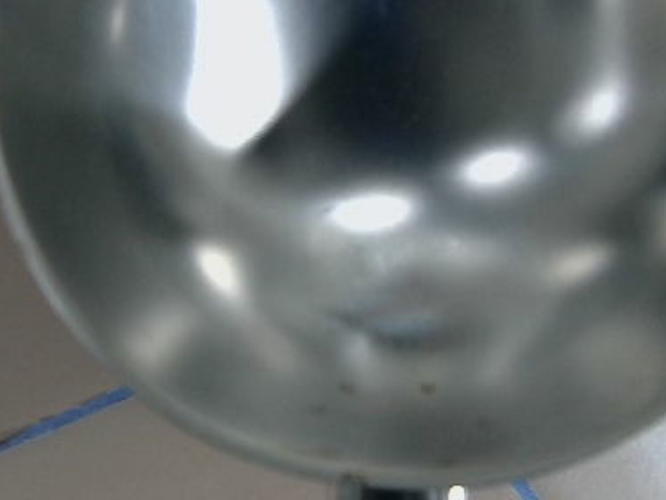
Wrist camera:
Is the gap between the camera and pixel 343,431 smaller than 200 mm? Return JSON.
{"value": true}
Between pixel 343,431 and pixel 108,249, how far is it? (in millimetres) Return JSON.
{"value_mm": 36}
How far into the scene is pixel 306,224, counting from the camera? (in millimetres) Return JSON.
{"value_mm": 101}
